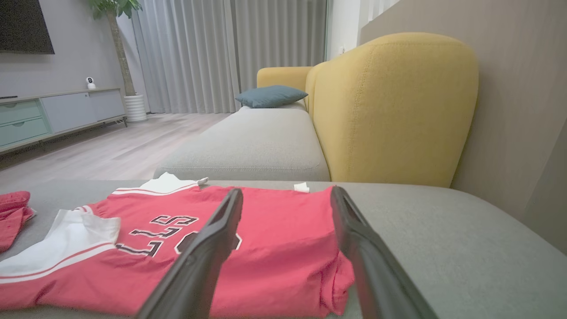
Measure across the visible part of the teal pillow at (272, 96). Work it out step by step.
Actual size ≈ 54.0 cm
Edge pixels: (239, 101), (304, 92)
Size in the image = √((304 − 239)² + (101 − 92)²) = 66 px
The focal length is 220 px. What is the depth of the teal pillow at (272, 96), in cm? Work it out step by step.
Distance = focal length × actual size ÷ size in the image = 220 × 54.0 ÷ 66 = 180.0 cm
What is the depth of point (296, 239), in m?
0.277
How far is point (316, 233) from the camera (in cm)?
28.5
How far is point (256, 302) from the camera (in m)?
0.196
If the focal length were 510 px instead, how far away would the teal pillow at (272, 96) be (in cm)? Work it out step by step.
Distance = focal length × actual size ÷ size in the image = 510 × 54.0 ÷ 66 = 417.3 cm
